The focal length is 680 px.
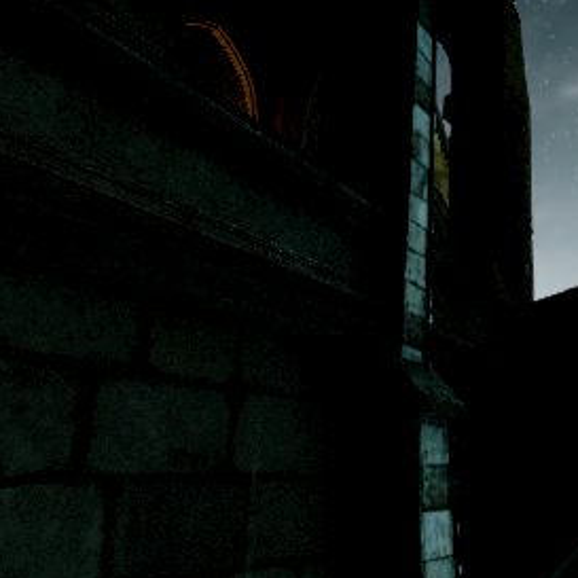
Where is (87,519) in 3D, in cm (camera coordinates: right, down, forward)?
(-103, 126, 400)

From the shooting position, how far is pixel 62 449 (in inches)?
155

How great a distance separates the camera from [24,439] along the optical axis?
3.79 meters

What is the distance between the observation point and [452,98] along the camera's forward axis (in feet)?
31.7

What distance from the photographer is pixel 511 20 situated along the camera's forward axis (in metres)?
9.75

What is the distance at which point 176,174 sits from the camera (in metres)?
4.65

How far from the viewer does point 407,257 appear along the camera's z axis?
6319 millimetres

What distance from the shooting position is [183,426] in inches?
179

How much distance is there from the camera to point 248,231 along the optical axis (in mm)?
5109

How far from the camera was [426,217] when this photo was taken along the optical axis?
6.69m
